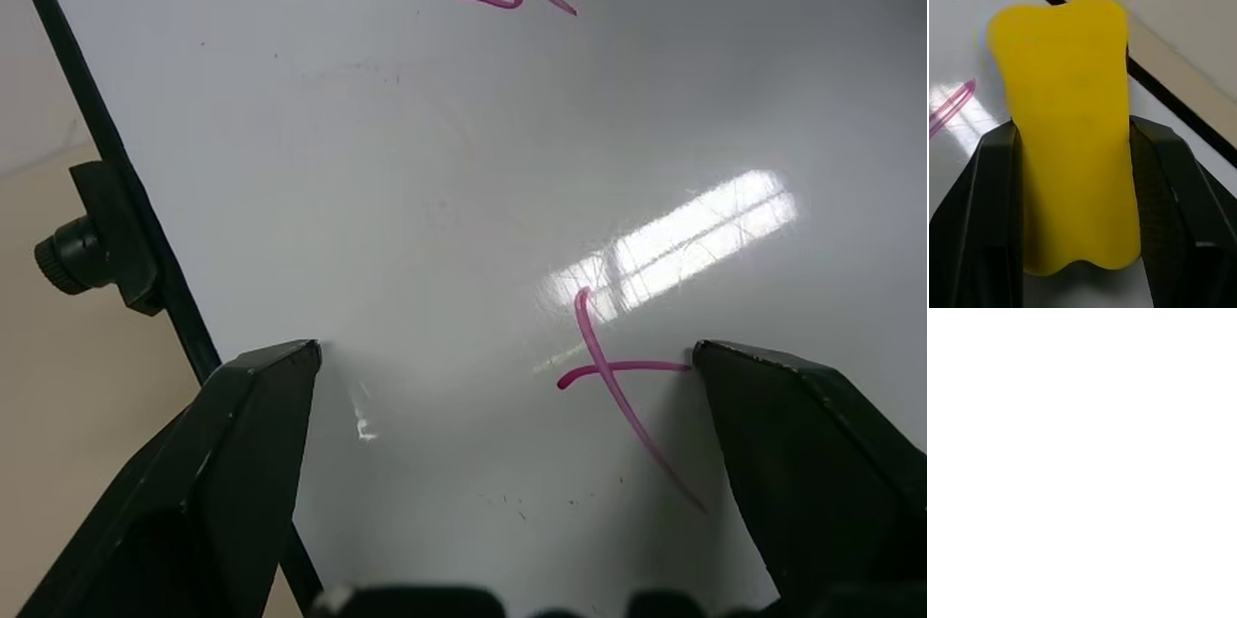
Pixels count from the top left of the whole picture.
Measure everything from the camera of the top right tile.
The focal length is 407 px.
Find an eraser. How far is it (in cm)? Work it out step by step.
Location: (1070, 139)
Edges: (1055, 6), (1079, 260)
Size in the image = √((1079 − 1055)² + (260 − 6)²) = 255 px
True size ≈ 6.2 cm
Distance = focal length × true size ÷ size in the image = 407 × 6.2 ÷ 255 = 9.9 cm
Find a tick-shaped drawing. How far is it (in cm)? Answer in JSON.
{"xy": [933, 118], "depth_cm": 13.0}
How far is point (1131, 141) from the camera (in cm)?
9.3
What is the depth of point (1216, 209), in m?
0.066
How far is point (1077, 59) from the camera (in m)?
0.099
